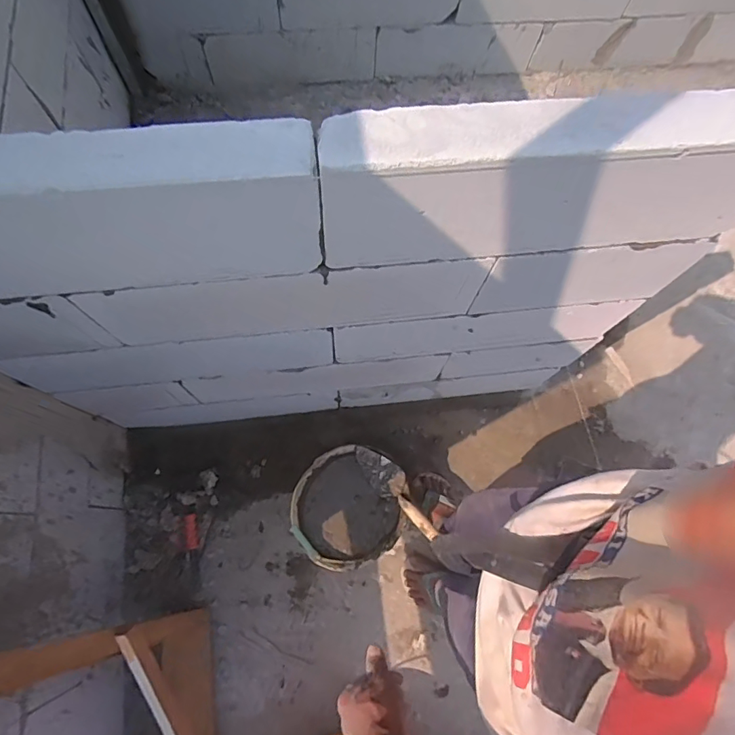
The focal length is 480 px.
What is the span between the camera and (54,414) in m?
1.030

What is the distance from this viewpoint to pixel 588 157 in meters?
0.502

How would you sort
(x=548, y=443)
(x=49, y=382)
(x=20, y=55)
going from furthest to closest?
(x=548, y=443), (x=20, y=55), (x=49, y=382)

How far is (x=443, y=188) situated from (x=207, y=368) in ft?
2.077

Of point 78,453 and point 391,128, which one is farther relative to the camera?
point 78,453

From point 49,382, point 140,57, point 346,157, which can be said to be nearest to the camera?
point 346,157

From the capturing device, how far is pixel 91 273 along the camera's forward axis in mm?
603

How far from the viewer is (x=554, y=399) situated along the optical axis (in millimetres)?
1445

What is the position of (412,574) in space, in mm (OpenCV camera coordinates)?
(119, 547, 1279)

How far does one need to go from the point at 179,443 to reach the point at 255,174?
1.008 metres

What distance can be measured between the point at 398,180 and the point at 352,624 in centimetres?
111.7

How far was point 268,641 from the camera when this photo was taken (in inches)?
47.66

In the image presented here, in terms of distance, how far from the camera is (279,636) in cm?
121.6

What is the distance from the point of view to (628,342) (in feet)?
4.916

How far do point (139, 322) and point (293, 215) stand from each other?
0.344 m

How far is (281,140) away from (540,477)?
1178 mm

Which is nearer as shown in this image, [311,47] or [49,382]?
[49,382]

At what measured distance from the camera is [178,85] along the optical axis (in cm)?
169.0

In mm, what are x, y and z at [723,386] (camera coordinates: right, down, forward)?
(1072, 58, 1459)

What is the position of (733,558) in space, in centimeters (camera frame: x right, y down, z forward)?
(18.3, 9.5, 24.1)

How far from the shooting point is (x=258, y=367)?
3.304 ft

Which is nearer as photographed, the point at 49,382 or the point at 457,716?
the point at 49,382

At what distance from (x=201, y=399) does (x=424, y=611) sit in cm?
77.9
